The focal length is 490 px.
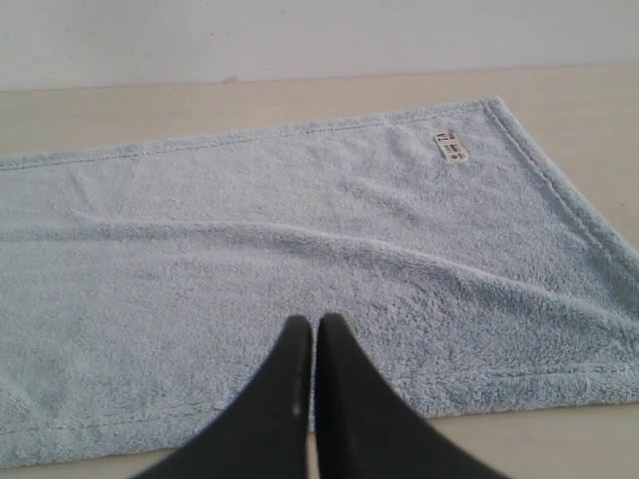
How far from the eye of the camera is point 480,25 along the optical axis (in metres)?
0.601

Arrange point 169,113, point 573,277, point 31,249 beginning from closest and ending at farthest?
point 573,277
point 31,249
point 169,113

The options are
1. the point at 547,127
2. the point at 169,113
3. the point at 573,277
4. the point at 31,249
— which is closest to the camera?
the point at 573,277

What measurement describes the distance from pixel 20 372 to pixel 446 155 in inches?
15.22

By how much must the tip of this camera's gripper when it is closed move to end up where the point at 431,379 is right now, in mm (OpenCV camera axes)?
(67, 62, 167)

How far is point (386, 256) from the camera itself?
14.54 inches

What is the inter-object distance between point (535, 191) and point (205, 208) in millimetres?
286

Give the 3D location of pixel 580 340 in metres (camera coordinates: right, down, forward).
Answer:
(0.158, 0.073, 0.299)

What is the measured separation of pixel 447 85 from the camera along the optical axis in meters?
0.606

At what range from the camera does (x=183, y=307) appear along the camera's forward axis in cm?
34.7

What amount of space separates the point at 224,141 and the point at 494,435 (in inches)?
15.48

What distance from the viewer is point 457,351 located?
30.1cm

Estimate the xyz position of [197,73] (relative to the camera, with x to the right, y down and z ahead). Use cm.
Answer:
(-16.5, -19.9, 67.7)

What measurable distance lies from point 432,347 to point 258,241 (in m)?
0.161

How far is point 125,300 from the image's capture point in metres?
0.358

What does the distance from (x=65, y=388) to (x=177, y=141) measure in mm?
307

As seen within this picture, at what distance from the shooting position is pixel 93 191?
18.90 inches

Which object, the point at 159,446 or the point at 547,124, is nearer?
the point at 159,446

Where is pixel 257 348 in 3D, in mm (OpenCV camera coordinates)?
(-39, 83, 315)

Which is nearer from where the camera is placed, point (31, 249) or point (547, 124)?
point (31, 249)

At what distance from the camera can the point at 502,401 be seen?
27.3cm

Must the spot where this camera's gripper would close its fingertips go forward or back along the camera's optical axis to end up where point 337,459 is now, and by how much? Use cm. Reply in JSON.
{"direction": "back", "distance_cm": 5.4}

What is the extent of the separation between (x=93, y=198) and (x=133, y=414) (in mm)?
250

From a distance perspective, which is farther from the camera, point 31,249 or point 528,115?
point 528,115

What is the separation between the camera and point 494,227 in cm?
38.5

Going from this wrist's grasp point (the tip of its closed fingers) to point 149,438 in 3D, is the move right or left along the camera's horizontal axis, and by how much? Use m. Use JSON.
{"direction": "left", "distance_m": 0.093}

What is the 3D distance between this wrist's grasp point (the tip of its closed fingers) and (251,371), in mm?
197
